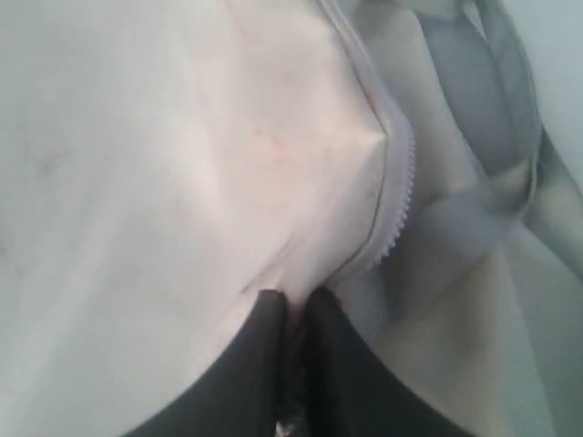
Operator: Which is farther from the spot the photo was taken from, the spot at (578, 83) or the spot at (324, 294)? Return JSON.
Robot: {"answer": "spot at (578, 83)"}
Operator: How far from the camera would you say the spot at (281, 336) is (millimetres)? Return JSON.
Robot: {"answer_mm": 91}
Operator: Between the spot at (520, 37) and the spot at (578, 83), what's the distance (millimetres)? Return JSON.
Robot: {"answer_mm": 43}
